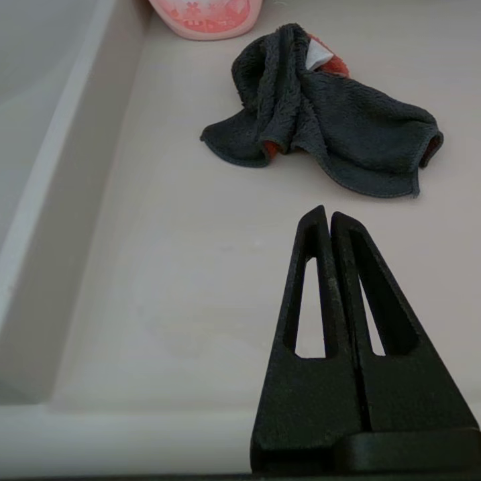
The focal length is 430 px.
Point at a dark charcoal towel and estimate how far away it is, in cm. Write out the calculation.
Location: (369, 136)
Endpoints: (233, 79), (420, 166)
Apparent size = √((420 - 233)² + (166 - 79)²) = 206 px
Physical size ≈ 16.2 cm
Depth = focal length · physical size / apparent size = 430 · 16.2 / 206 = 33.8 cm
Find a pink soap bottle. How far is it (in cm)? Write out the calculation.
Location: (206, 19)
Endpoints: (162, 19), (256, 19)
Apparent size = 256 - 162 = 94 px
Physical size ≈ 8.3 cm
Depth = focal length · physical size / apparent size = 430 · 8.3 / 94 = 38.0 cm
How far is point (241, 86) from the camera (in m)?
0.34
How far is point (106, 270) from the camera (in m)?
0.29
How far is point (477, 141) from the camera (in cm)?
34.5
